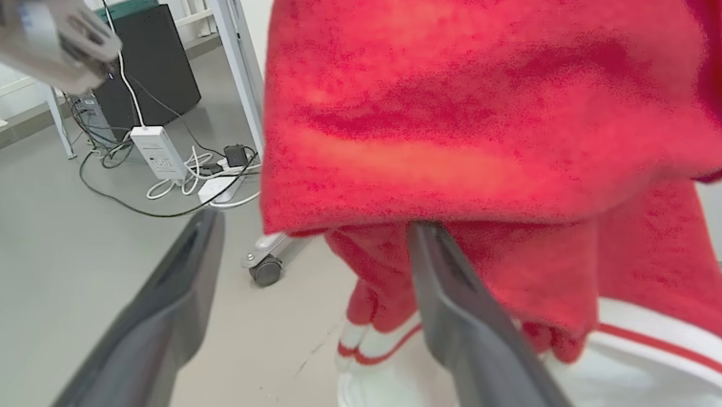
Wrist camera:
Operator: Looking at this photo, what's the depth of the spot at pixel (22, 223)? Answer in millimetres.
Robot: 1415
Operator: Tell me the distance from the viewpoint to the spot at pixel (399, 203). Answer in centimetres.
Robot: 9.3
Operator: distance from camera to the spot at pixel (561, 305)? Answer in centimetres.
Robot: 11.3
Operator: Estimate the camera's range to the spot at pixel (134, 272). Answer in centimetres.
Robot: 105.6
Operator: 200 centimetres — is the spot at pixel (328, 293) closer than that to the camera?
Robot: yes
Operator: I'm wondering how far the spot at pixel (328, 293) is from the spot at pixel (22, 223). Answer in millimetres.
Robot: 1182
